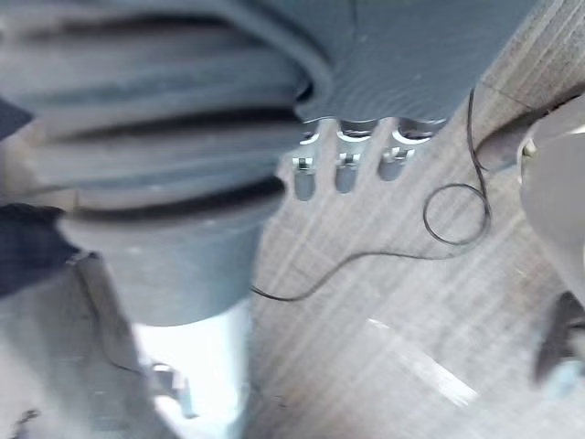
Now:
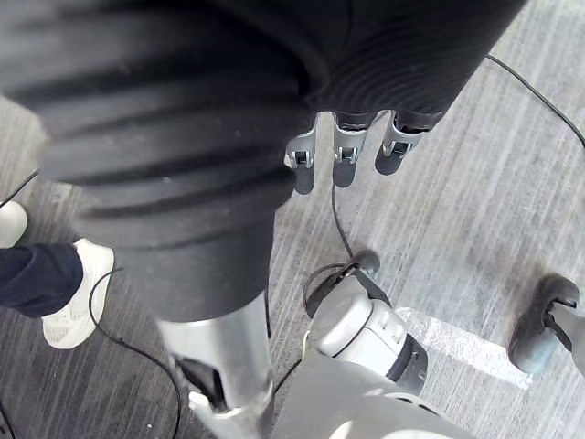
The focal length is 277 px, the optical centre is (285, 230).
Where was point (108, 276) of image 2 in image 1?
hidden
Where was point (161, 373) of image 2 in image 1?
hidden
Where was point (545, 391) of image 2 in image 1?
[463, 426]
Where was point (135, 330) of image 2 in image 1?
hidden
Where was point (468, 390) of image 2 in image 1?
[397, 402]
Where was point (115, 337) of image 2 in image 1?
hidden
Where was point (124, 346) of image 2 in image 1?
hidden
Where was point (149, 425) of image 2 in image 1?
hidden
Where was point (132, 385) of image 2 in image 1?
hidden
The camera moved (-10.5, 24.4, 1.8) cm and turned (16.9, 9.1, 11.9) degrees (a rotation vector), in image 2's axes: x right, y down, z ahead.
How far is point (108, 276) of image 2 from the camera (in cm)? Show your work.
Match in image 1: hidden, so can't triangulate
Depth by eye ≈ 70.5 cm
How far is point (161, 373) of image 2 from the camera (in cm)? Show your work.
Match in image 1: hidden, so can't triangulate
Depth by eye ≈ 69.7 cm
